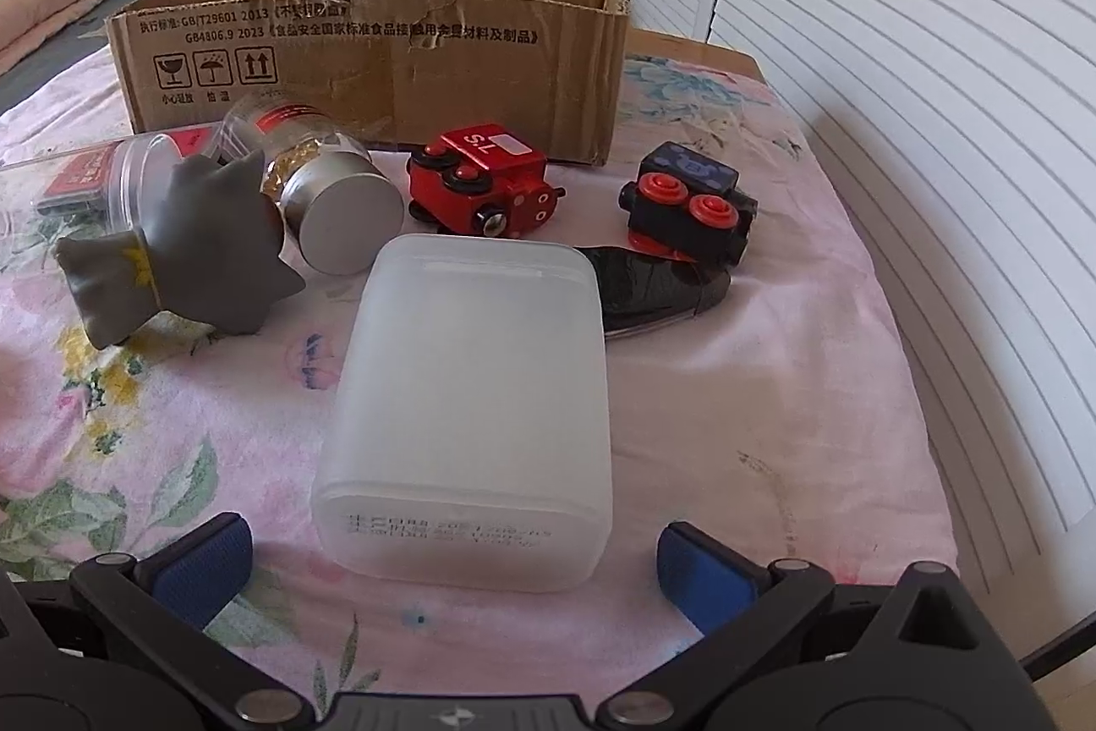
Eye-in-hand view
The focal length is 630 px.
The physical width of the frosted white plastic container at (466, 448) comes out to 60 millimetres.
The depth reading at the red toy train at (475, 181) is 216 millimetres.
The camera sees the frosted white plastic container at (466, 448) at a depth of 126 millimetres.
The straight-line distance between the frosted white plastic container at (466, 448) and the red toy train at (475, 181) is 123 millimetres.
